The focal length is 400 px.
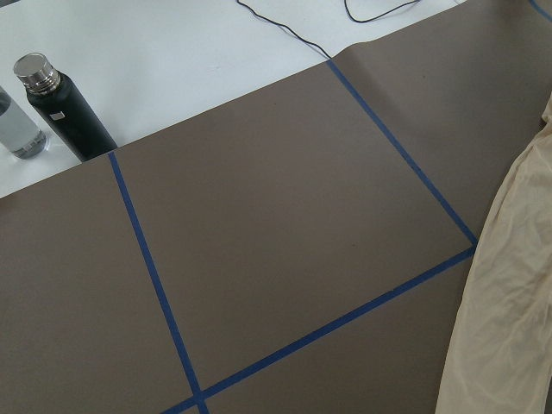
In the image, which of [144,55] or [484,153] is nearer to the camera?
[484,153]

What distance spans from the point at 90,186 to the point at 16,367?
0.865 ft

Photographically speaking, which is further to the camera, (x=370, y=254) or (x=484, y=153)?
(x=484, y=153)

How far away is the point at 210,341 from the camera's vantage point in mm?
497

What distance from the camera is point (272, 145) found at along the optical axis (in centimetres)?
62.9

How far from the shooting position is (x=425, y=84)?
0.66 meters

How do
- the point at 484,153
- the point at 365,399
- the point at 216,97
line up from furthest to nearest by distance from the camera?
1. the point at 216,97
2. the point at 484,153
3. the point at 365,399

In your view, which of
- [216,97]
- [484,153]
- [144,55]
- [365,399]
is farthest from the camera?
[144,55]

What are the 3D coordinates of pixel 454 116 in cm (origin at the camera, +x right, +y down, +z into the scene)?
(28.1, -14.7, 63.1)

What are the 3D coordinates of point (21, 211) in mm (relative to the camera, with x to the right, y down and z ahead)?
(-383, 4, 602)

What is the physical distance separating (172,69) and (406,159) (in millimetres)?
547

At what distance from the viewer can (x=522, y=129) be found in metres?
0.61

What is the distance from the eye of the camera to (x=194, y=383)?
47.5 centimetres

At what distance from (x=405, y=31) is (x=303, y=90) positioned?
9.11 inches

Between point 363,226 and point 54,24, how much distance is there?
90.7 cm

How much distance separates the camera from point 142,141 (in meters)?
0.65

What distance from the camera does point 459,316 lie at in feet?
1.59

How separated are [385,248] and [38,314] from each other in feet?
1.53

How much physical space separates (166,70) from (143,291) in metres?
0.53

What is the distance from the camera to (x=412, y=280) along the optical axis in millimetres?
514

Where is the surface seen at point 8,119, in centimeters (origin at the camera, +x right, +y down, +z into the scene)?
(-47.1, -15.8, 70.1)

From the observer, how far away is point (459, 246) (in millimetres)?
532

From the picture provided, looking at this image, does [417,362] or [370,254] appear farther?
[370,254]
